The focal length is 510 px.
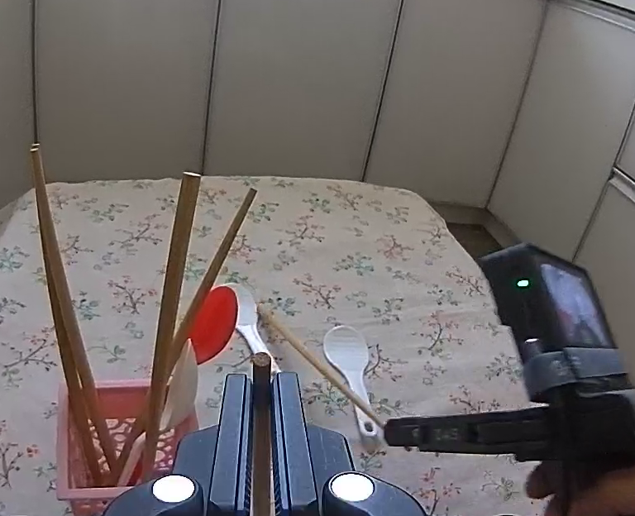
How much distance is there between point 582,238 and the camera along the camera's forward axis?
3.490ft

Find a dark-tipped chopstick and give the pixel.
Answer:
[261,455]

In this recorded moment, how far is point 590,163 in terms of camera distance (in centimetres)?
103.1

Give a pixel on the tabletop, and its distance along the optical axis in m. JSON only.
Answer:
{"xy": [344, 222], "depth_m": 0.688}

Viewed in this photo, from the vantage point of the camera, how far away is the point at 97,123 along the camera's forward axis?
1043mm

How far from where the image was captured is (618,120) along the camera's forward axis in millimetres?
940

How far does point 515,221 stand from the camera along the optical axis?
131.5cm

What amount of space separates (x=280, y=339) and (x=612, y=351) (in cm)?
31.5

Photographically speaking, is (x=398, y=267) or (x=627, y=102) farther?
(x=627, y=102)

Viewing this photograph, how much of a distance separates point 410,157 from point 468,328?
80.4cm

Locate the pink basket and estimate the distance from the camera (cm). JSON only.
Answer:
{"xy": [95, 446], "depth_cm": 27.6}

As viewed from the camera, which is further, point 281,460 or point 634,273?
point 634,273

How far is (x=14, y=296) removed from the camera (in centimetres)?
43.3

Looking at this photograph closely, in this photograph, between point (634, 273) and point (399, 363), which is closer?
point (399, 363)

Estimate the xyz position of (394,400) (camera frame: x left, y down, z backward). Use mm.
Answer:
(-71, 127, -442)

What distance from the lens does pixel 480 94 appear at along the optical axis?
1222mm

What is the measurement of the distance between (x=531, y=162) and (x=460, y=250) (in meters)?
0.700

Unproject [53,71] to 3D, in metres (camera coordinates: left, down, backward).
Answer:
(0.565, -0.410, -0.948)

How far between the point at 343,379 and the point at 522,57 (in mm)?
1092

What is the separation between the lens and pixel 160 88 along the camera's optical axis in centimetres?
103.4
